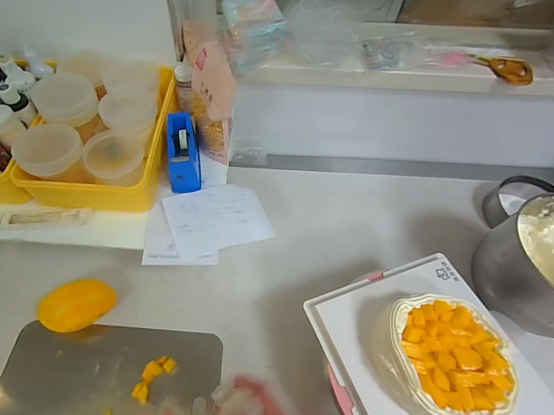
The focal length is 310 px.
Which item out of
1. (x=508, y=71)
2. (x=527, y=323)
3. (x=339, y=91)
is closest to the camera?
(x=527, y=323)

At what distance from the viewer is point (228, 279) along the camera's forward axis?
2.176 ft

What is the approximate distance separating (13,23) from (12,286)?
573 mm

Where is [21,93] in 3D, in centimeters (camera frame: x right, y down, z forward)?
(-46.5, -20.7, 52.1)

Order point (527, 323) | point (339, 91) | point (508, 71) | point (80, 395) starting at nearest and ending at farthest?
point (80, 395), point (527, 323), point (508, 71), point (339, 91)

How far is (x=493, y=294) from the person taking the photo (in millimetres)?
629

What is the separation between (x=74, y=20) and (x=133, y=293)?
670 millimetres

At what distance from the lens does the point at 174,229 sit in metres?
0.545

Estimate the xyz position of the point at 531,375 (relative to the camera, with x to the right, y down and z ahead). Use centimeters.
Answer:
(36.8, 24.6, 50.6)

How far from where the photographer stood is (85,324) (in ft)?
1.831

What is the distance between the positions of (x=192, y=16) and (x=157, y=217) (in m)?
0.402

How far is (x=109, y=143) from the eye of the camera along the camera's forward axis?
0.523 meters

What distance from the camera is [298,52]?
64.5 cm

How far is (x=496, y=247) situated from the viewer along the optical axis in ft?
2.053

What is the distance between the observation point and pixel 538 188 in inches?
33.28

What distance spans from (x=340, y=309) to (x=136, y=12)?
89.6 centimetres

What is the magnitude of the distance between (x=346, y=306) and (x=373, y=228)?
315 millimetres

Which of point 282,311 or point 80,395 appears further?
point 282,311

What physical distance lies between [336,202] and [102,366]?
60.4 centimetres

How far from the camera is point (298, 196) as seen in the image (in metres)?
0.772

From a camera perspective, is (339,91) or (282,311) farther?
(339,91)

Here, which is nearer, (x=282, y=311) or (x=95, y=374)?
(x=95, y=374)

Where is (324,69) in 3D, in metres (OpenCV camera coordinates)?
(0.094, -0.285, 0.666)
